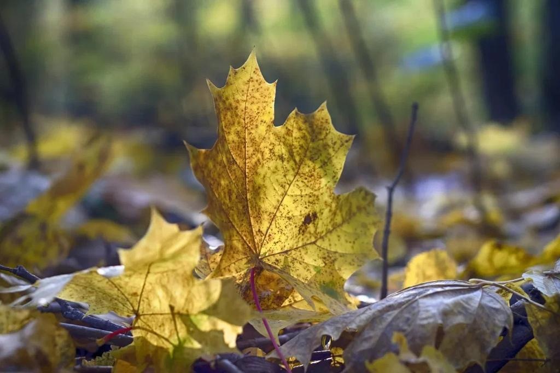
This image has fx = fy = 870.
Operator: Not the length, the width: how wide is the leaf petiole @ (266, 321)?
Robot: About 2 millimeters, judging by the image.
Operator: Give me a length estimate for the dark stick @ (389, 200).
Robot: Roughly 119 millimeters at its longest.
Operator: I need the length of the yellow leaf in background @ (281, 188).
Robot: It's 121 millimeters long.
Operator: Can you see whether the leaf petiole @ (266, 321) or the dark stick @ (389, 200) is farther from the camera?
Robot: The dark stick is the farther one.
